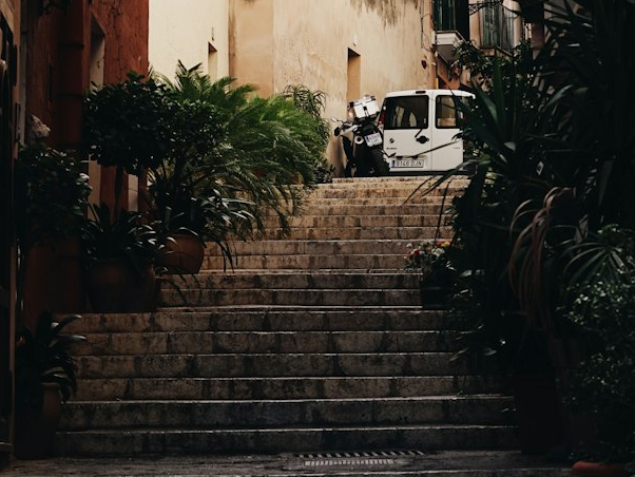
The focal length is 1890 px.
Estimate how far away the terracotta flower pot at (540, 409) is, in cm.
942.2
